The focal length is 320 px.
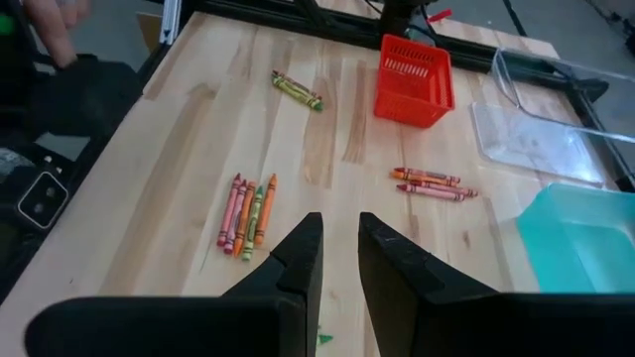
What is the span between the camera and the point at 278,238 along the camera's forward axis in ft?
1.141

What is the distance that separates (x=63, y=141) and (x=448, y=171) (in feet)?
1.599

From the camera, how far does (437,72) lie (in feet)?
1.753

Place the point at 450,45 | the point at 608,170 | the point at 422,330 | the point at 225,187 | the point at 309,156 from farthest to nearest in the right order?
the point at 450,45 > the point at 608,170 > the point at 309,156 > the point at 225,187 > the point at 422,330

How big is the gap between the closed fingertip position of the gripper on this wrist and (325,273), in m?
0.241

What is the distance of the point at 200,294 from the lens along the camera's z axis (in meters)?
0.301

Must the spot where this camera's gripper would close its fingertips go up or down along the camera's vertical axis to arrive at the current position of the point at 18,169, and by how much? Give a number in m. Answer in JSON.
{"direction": "up", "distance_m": 0.024}

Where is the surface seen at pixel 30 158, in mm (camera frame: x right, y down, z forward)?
(-271, -16, 302)

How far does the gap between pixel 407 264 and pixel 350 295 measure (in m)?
0.275

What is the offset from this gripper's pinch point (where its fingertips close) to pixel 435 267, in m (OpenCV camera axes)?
(0.015, 0.001, -0.040)

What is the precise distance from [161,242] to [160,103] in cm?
20.2

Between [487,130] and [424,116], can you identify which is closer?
[424,116]

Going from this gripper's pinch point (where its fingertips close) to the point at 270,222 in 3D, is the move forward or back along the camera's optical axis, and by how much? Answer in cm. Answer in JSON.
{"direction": "forward", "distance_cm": 24.8}

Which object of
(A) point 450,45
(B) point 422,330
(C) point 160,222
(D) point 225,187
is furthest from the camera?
(A) point 450,45

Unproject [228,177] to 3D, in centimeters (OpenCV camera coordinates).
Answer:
(-10.3, 0.2, 38.2)

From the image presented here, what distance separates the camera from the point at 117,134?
38.8cm

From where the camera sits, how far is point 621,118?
531 mm

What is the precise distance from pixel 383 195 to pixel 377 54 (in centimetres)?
31.4

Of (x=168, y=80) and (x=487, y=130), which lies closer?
(x=168, y=80)

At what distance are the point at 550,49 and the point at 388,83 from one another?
19.05 inches

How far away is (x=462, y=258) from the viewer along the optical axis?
0.373m

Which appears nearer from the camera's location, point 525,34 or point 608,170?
point 608,170

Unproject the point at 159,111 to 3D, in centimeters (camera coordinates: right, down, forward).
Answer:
(-20.5, -8.4, 42.0)

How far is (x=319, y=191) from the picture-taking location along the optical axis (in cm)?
39.3

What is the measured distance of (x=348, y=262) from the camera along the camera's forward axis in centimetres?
34.6

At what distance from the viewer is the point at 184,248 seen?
1.060 ft

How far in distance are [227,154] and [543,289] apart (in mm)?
403
